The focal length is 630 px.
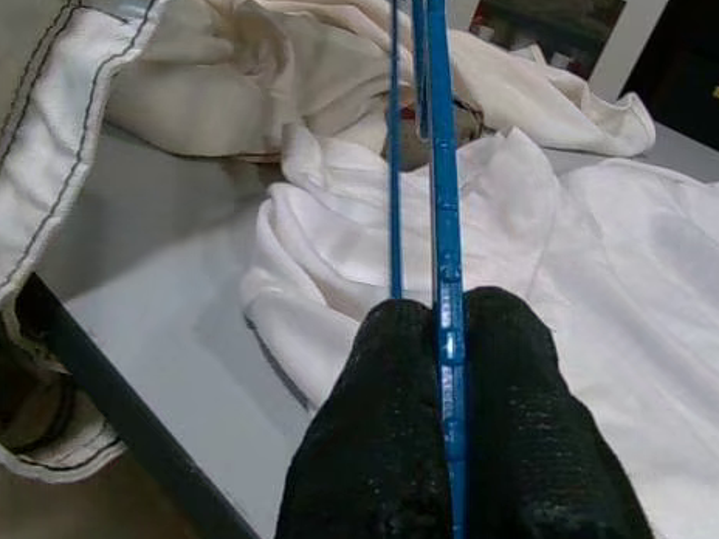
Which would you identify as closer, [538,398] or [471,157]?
[538,398]

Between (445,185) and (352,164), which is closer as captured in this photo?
(445,185)

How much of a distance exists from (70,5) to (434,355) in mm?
141

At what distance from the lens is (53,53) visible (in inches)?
6.30

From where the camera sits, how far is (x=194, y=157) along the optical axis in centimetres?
26.6

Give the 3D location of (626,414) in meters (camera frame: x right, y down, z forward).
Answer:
(0.083, 0.045, 0.193)

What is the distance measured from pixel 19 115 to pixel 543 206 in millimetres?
212

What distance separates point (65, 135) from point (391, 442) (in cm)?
13.6

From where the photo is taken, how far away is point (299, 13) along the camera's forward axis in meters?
0.37

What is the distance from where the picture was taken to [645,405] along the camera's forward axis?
0.651 feet

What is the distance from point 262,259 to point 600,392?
0.12m

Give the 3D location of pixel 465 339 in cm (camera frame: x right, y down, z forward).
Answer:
(1.4, 0.9, 8.2)

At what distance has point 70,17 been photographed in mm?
161

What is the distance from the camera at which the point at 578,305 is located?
232 mm

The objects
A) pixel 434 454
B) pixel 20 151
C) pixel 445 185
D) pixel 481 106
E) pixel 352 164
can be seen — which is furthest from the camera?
pixel 481 106

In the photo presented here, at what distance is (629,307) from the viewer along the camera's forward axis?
0.24 metres

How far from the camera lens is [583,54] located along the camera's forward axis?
3.820ft

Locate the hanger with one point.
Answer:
[422,124]
